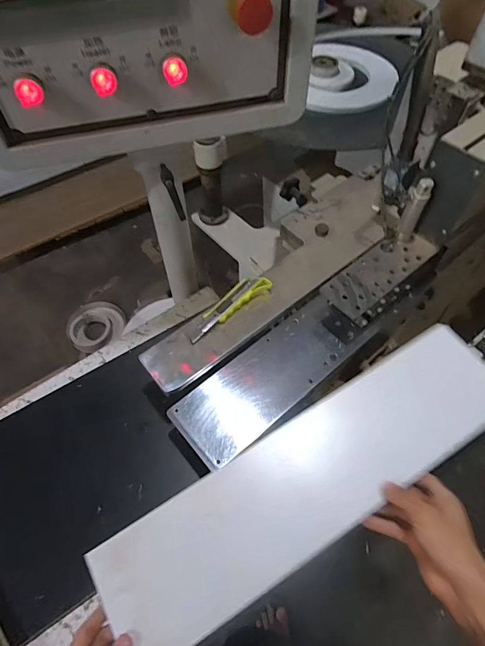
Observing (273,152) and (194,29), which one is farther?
(273,152)

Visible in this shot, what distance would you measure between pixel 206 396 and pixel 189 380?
3.9cm

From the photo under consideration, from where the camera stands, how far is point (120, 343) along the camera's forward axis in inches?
31.04

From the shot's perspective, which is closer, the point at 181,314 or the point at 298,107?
the point at 298,107

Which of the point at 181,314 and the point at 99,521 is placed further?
the point at 181,314

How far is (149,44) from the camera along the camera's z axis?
43.2 centimetres

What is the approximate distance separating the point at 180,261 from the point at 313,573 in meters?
1.017

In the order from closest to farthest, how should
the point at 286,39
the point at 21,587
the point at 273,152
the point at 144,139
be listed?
the point at 286,39 → the point at 144,139 → the point at 21,587 → the point at 273,152

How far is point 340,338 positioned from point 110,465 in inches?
17.41

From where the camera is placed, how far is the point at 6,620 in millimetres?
548

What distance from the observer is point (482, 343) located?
0.679m

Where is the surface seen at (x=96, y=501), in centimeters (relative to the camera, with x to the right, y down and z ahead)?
(-22.9, 28.0, 62.2)

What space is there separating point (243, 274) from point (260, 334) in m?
0.541

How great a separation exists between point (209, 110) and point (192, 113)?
0.89 inches

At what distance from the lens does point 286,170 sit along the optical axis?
6.629 ft

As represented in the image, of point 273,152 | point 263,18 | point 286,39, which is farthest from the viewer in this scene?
point 273,152

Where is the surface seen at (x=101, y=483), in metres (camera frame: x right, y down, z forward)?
(-0.225, 0.256, 0.636)

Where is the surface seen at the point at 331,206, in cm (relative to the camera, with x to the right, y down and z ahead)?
(18.7, -24.4, 83.3)

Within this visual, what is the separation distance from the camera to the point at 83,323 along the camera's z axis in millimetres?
1747

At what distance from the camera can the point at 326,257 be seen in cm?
77.4

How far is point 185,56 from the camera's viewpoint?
451 millimetres

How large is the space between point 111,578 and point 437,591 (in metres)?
0.349

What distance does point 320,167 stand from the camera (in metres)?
1.354
